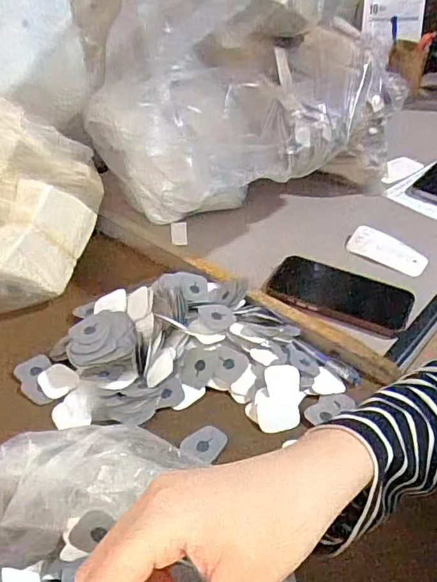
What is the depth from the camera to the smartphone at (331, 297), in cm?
59.4
